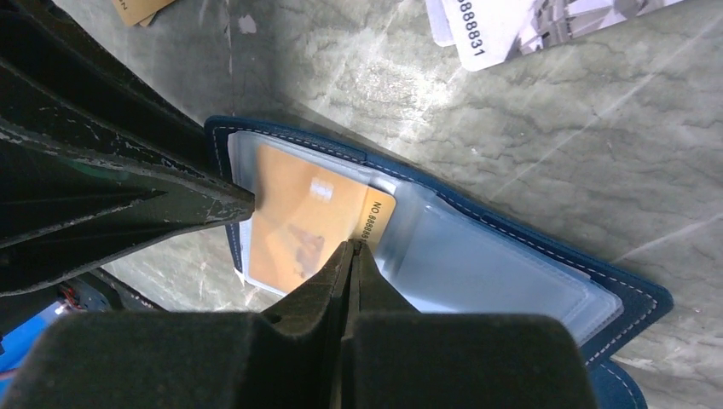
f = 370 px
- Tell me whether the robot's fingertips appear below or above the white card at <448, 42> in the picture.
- Below.
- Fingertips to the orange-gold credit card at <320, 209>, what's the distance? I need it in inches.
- 0.8 in.
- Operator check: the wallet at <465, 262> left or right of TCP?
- Right.
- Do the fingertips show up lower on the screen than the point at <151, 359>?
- No.
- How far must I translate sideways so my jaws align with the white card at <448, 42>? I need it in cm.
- Right: 2.6 cm.
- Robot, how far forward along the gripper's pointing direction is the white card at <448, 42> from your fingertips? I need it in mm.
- 12 mm.
